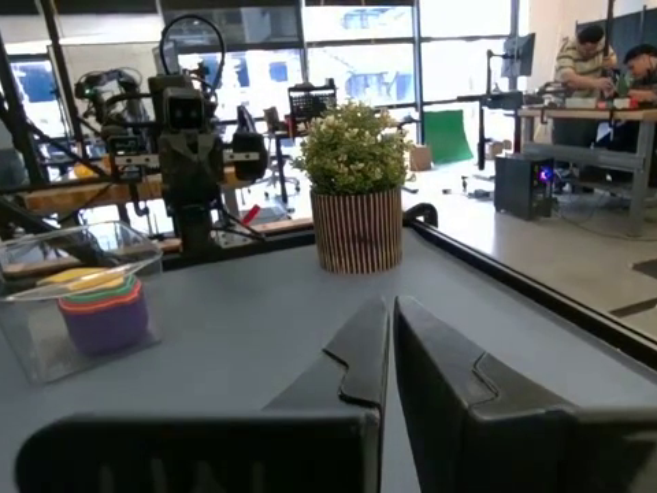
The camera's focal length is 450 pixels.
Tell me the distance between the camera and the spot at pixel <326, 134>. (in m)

0.566 m

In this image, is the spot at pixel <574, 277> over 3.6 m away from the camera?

nope

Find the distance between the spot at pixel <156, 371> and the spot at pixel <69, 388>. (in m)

0.073 m

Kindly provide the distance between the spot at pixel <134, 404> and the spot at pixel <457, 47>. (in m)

4.424 m

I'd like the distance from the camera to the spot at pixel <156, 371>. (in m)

0.418 m

